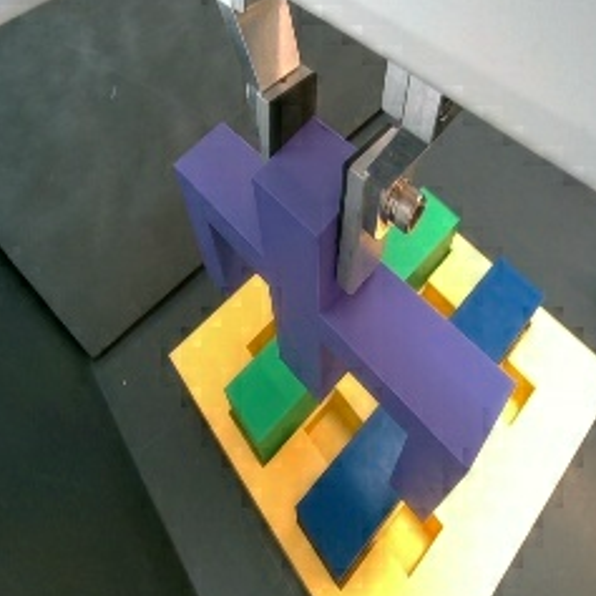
- the point at (66, 345) or the board @ (564, 375) nearer to camera
- The board @ (564, 375)
- i need the depth for the point at (247, 353)
- 29.6cm
- i need the depth for the point at (227, 41)
- 38.8cm
- What depth does the camera see the point at (323, 546) at?
- 20.9cm
